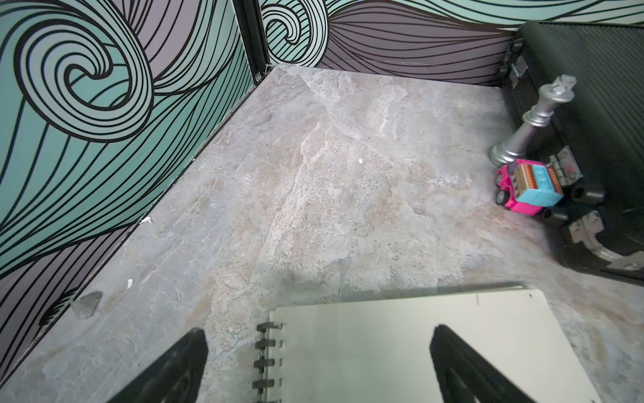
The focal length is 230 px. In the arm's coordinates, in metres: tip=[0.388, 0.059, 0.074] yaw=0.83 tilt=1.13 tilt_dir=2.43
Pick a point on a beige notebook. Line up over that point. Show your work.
Beige notebook: at (350, 351)
Spot straight below the gripper: (324, 353)
Error right in the image ≈ 0.016 m
Error up in the image ≈ 0.001 m
Image right, in the arm's axes = (cos(yaw), sin(yaw)) = (cos(0.83), sin(0.83)) = (0.675, 0.738)
Image up, in the arm's axes = (-sin(yaw), cos(yaw)) = (-0.738, 0.675)
Move = error right · image right + error up · image up = 0.016 · (0.675, 0.738) + 0.001 · (-0.738, 0.675) = (0.010, 0.012) m
Target = tip + move = (0.388, 0.059) + (0.010, 0.012) = (0.398, 0.071) m
Distance to move = √(0.010² + 0.012²) = 0.016 m
Lined up already (within 0.02 m)? 0.016 < 0.02, so yes
